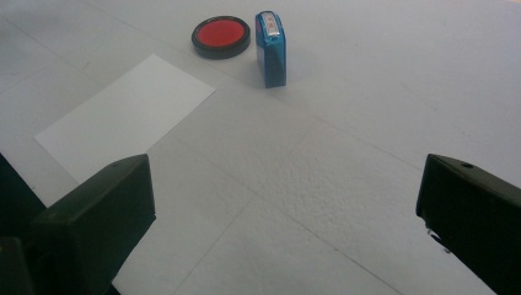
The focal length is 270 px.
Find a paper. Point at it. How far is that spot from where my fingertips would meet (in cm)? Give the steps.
Where the fingertips would meet: at (281, 162), depth ≈ 11.2 cm
Paper: at (109, 130), depth ≈ 25.4 cm
Ahead = object depth − fingertip depth = 25.4 − 11.2 = 14.2 cm
Right of the fingertips ≈ -15.2 cm
Down from the fingertips ≈ -2.2 cm
Straight-line distance = √(ahead² + right² + down²) = √(14.2² + (-15.2)² + (-2.2)²) = 20.9 cm
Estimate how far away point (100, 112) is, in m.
0.27
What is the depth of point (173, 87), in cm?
28.2
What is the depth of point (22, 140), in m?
0.25
